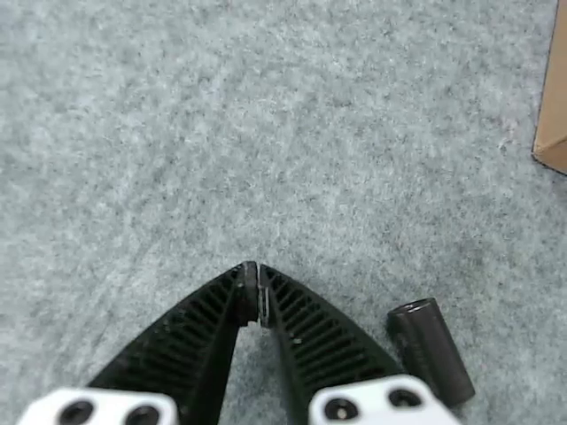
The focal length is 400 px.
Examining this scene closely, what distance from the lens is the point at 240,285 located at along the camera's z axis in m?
0.116

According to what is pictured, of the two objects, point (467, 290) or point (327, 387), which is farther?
point (467, 290)

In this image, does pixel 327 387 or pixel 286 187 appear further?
pixel 286 187

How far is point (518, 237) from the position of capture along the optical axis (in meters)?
0.159

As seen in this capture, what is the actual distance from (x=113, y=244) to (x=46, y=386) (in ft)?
0.167

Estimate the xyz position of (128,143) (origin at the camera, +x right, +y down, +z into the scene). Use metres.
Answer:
(-0.056, -0.025, 0.159)

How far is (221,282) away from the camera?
0.117m

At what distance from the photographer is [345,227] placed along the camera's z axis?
0.156 m

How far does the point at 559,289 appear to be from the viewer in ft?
0.508

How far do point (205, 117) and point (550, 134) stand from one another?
5.44 inches

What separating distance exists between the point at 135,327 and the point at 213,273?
33 millimetres

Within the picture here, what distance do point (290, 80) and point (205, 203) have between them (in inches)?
2.54

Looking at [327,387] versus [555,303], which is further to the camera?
[555,303]

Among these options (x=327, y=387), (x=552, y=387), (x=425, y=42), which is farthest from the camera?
(x=425, y=42)

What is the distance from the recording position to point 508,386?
0.145m

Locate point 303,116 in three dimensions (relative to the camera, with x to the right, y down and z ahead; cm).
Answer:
(1.3, -3.8, 16.7)

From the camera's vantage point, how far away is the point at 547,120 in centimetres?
16.5

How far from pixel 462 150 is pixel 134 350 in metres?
0.145

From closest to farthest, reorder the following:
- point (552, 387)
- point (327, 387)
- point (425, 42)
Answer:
point (327, 387) → point (552, 387) → point (425, 42)

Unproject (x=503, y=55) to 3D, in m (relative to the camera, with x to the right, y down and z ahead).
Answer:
(0.104, -0.068, 0.180)

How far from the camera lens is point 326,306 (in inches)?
4.04

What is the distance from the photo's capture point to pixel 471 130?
0.557 ft
